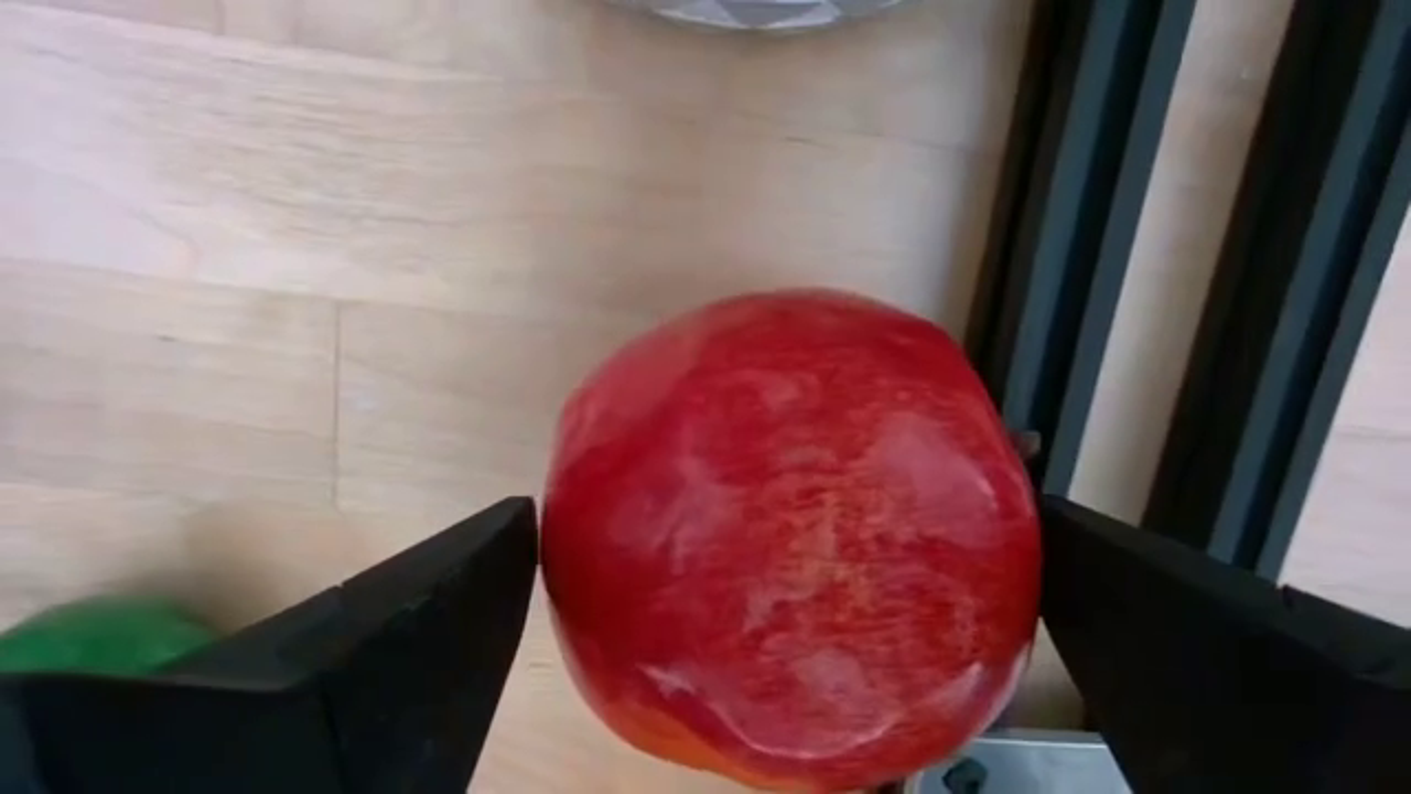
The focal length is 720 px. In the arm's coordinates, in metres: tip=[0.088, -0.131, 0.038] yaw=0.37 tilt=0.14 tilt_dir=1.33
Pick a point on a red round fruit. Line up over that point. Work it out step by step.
Red round fruit: at (792, 532)
Going straight down, the gripper lands at: (777, 522)
Error right in the picture ≈ -0.003 m
Error up in the picture ≈ 0.010 m
Picture right, in the arm's axes = (cos(yaw), sin(yaw)) = (cos(0.37), sin(0.37)) = (0.932, 0.362)
Picture up, in the arm's axes = (-sin(yaw), cos(yaw)) = (-0.362, 0.932)
Move = error right × picture right + error up × picture up = -0.003 × (0.932, 0.362) + 0.010 × (-0.362, 0.932) = (-0.006, 0.008) m
Goal = tip + move = (0.088, -0.131) + (-0.006, 0.008) = (0.082, -0.123) m
Length of the move = √((-0.006)² + 0.008²) = 0.010 m
Lined up before the move (within 0.02 m)? 0.010 < 0.02, so yes
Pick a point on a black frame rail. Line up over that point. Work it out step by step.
Black frame rail: at (1235, 331)
Going straight down, the gripper lands at: (777, 522)
Error right in the picture ≈ 0.106 m
Error up in the picture ≈ 0.022 m
Picture right, in the arm's axes = (cos(yaw), sin(yaw)) = (cos(0.37), sin(0.37)) = (0.932, 0.362)
Picture up, in the arm's axes = (-sin(yaw), cos(yaw)) = (-0.362, 0.932)
Move = error right × picture right + error up × picture up = 0.106 × (0.932, 0.362) + 0.022 × (-0.362, 0.932) = (0.091, 0.059) m
Goal = tip + move = (0.088, -0.131) + (0.091, 0.059) = (0.179, -0.072) m
Length of the move = √(0.091² + 0.059²) = 0.108 m
Lined up before the move (within 0.02 m)? 0.108 ≥ 0.02, so no
